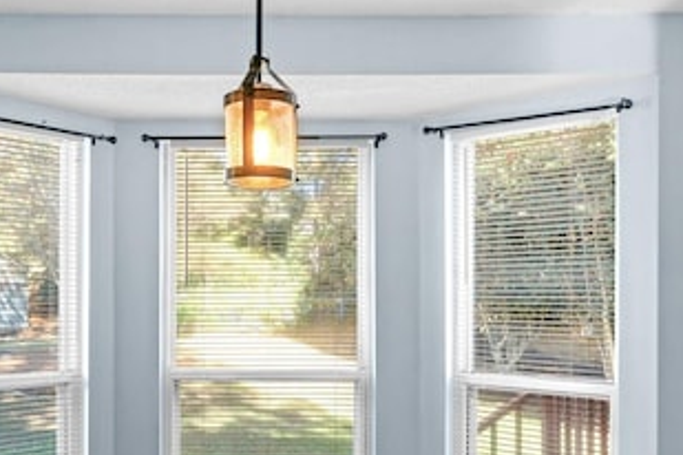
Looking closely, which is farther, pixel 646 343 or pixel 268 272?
pixel 268 272

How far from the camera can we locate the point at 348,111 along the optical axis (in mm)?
3566

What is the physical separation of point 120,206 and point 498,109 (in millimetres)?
1532

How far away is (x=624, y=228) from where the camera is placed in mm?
3189

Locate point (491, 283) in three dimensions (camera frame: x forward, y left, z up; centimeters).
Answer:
(352, -58, -22)

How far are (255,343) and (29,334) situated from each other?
903mm

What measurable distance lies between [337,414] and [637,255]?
132 cm

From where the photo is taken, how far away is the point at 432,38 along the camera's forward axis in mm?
3185

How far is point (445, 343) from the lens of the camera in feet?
11.8

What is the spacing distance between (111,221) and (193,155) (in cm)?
43

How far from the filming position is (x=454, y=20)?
3200mm

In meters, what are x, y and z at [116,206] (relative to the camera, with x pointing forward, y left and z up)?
(3.60, 0.92, 0.09)

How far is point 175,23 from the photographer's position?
3107 mm

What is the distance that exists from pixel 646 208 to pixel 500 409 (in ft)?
3.06

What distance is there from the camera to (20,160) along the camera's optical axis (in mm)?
3350

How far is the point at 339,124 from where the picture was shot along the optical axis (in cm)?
372

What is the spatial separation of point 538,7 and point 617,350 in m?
1.19

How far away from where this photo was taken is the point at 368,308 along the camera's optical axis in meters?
3.69

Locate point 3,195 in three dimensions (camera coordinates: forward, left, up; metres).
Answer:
(3.28, 1.27, 0.12)
